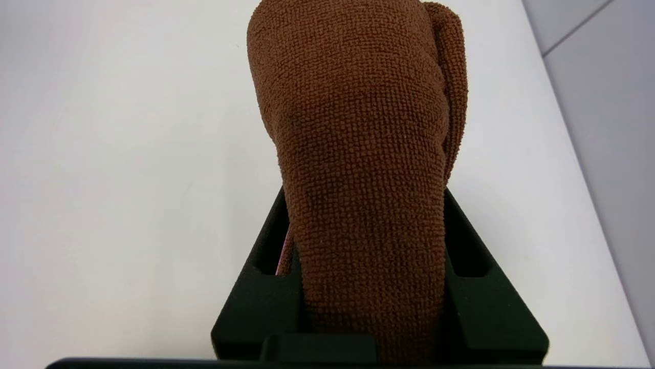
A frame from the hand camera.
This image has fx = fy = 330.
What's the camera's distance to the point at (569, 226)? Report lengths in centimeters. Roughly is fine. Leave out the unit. 30
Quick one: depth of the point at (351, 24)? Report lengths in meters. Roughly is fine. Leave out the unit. 0.07
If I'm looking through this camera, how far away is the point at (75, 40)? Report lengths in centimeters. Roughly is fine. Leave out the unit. 25
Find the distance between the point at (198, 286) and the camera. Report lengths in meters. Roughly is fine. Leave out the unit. 0.22
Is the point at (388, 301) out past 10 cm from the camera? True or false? false
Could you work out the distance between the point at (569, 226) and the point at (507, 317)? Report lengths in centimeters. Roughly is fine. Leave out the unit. 30
